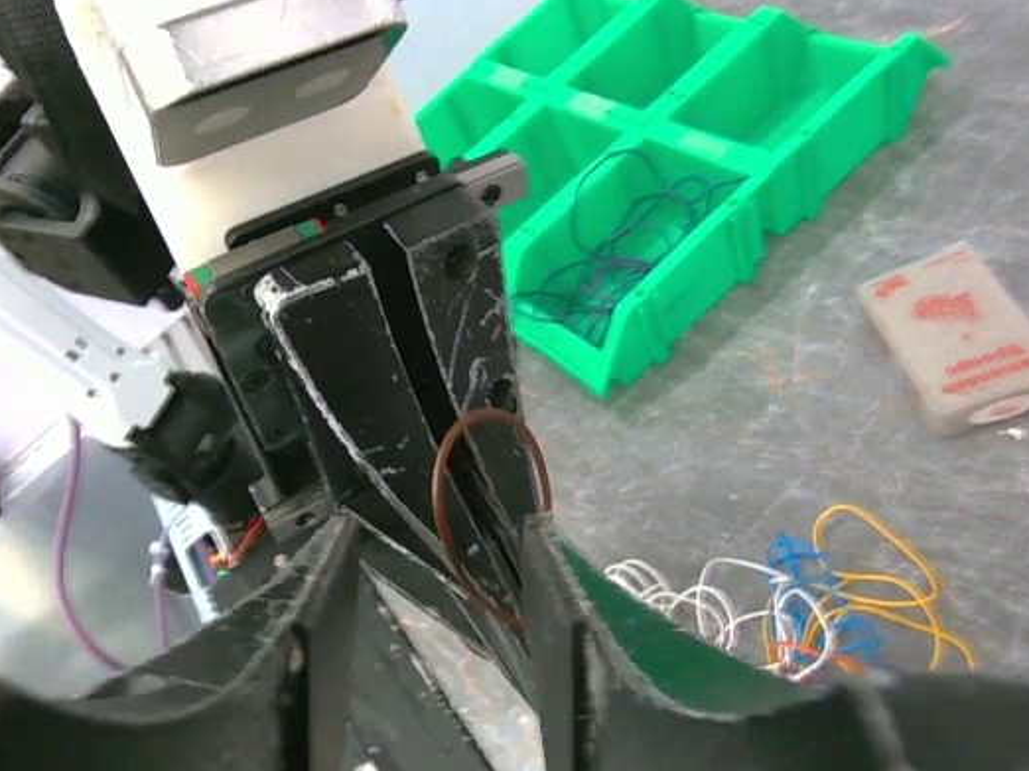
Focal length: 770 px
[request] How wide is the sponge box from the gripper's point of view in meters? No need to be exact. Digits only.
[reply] 0.07
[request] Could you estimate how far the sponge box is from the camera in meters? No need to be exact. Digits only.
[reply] 0.43
